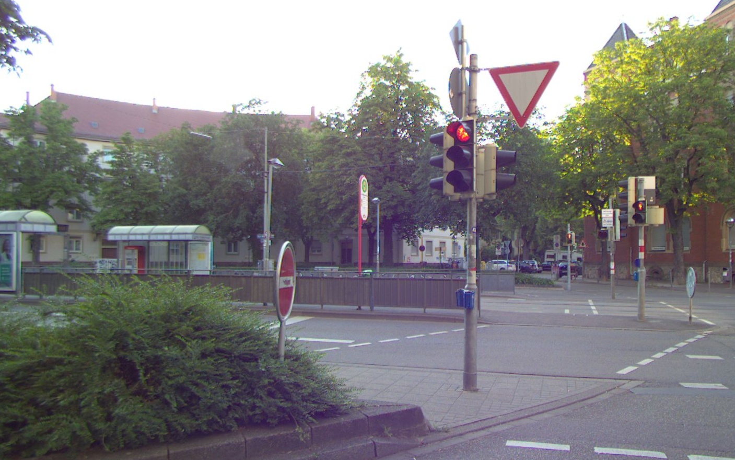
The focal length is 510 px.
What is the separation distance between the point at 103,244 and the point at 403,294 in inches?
2025

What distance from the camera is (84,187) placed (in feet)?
182

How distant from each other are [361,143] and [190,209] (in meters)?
15.4

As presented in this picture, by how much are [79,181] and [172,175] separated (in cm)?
741

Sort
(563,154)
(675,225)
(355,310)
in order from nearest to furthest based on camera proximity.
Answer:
(355,310)
(675,225)
(563,154)

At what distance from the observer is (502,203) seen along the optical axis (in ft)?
103

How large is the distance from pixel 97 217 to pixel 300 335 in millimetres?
36922

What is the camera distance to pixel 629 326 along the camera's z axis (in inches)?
411

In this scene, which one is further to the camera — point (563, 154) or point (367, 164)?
point (563, 154)

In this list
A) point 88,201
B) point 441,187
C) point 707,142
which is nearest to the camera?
point 441,187

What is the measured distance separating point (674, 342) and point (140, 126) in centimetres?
5987

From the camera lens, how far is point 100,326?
4.04m

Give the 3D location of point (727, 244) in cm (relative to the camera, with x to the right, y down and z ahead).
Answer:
(2271, 85, 3057)

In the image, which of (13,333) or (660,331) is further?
(660,331)

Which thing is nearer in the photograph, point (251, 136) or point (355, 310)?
point (355, 310)

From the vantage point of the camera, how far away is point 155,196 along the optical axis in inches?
1731

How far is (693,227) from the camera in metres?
33.1

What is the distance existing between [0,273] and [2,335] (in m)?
16.2

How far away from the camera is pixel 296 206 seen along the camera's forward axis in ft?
137

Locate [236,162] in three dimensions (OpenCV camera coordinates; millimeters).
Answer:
(-9914, -4909, 40730)

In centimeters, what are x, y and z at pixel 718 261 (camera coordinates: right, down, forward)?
(2230, 189, 3080)

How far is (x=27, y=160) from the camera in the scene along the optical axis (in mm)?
49038

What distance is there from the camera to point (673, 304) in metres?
15.2
